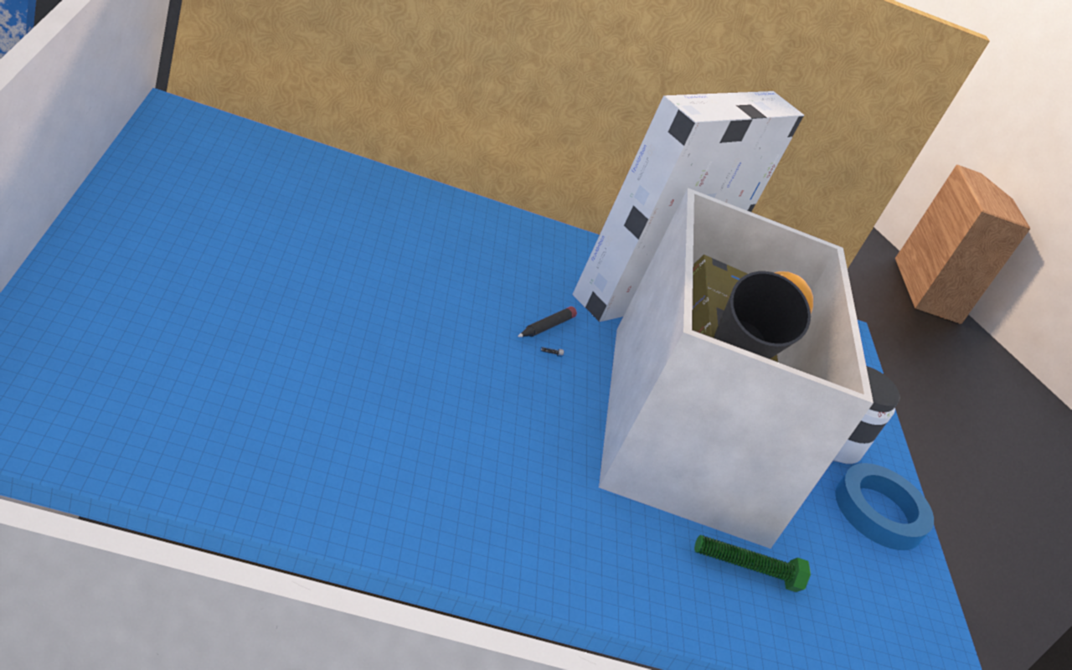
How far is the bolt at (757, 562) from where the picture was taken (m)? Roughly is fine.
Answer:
Approx. 1.2 metres
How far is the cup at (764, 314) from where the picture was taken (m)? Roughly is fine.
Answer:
Approx. 1.2 metres
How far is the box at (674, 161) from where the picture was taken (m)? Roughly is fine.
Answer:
Approx. 1.3 metres
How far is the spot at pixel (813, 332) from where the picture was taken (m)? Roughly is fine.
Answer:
Approx. 1.3 metres
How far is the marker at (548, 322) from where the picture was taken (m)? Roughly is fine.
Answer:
Approx. 1.4 metres
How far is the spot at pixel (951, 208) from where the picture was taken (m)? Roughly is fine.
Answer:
Approx. 3.7 metres
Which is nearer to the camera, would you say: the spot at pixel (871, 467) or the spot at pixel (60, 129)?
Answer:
The spot at pixel (60, 129)
